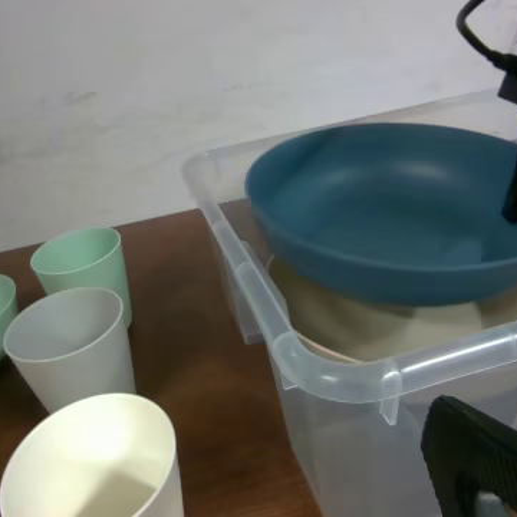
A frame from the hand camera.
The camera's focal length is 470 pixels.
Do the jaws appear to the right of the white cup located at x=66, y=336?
Yes
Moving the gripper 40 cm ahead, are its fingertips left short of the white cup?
No
